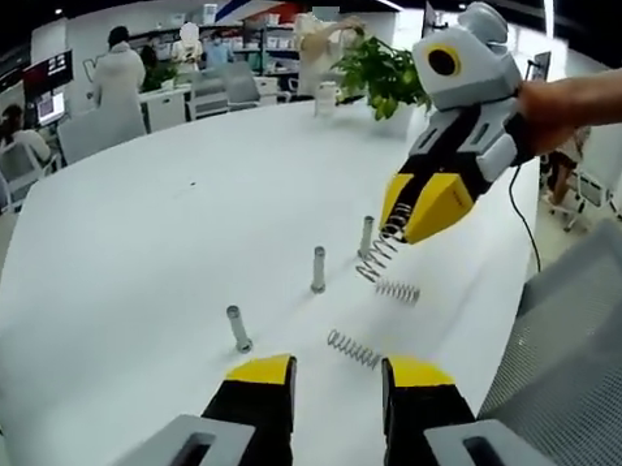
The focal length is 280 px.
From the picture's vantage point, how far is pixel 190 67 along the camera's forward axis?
360.3 cm

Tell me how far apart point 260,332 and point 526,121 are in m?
0.313

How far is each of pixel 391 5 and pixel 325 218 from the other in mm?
6646

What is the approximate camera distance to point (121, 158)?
697mm

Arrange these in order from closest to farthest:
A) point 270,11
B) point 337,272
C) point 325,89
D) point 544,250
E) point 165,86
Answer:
point 337,272, point 325,89, point 544,250, point 165,86, point 270,11

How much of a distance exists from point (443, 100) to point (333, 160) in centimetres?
46.1

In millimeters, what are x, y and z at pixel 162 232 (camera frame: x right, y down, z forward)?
(-239, -1, 394)

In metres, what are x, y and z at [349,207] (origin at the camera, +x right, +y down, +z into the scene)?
(0.065, -0.043, 0.462)

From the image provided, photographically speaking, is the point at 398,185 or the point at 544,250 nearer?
the point at 398,185

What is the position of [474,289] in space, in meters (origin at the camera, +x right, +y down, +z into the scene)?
(0.210, 0.075, 0.306)

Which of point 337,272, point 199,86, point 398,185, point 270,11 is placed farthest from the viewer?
point 270,11

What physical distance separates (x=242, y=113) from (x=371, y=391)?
1146mm

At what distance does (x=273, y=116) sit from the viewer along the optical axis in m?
1.034

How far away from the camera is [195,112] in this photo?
2.667 meters

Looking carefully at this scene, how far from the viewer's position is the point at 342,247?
375 millimetres

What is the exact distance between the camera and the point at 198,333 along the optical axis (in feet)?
0.840

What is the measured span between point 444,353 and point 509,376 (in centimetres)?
9.3

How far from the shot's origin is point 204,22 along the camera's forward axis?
161.72 inches

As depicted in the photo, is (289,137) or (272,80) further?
(272,80)

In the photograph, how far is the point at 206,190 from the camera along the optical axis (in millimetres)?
508

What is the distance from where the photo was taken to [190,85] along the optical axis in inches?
106.73

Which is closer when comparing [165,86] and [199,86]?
[199,86]

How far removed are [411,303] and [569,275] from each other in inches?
9.05
